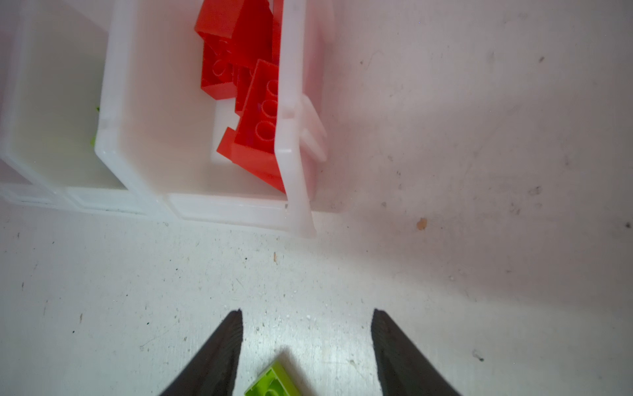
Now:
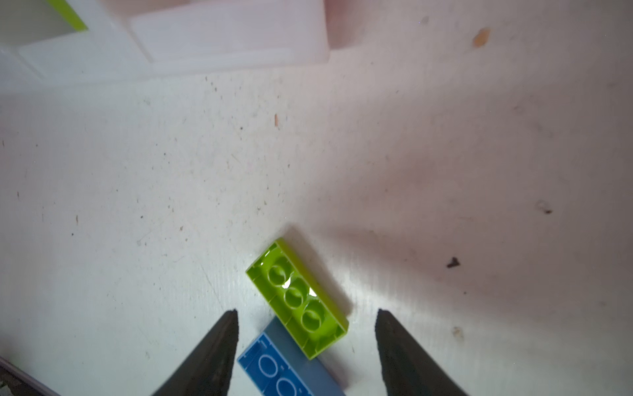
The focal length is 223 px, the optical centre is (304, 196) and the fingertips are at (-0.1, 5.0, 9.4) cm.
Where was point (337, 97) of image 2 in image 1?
[323, 247]
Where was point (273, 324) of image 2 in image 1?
out of view
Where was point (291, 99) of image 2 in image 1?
[287, 242]
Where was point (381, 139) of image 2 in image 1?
[357, 285]
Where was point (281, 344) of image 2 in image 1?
out of view
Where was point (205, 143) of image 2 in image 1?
[214, 266]
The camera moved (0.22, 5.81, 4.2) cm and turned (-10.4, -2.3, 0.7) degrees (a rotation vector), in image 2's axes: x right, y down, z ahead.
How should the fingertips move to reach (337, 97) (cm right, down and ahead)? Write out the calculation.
Same point in image 1: (323, 247)
Lens distortion: small, but non-square pixels can throw off triangulation
Depth ≈ 12.7 cm
Right of the camera ≈ 1.9 cm
Down from the camera ≈ -5.3 cm
From the fingertips = (right, down, depth) - fingertips = (1.9, -5.3, 12.7) - (-0.1, 5.0, 9.4) = (2.0, -10.3, 3.3) cm
Would the fingertips close on that exact spot? no
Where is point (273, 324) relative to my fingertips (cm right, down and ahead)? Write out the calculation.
Same point in image 1: out of view, so can't triangulate
Depth ≈ 13.7 cm
Right of the camera ≈ -1.9 cm
Down from the camera ≈ 7.4 cm
From the fingertips = (right, down, depth) - fingertips = (-1.9, 7.4, 13.7) - (-0.1, 5.0, 9.4) = (-1.8, 2.4, 4.3) cm
Would the fingertips close on that exact spot? no
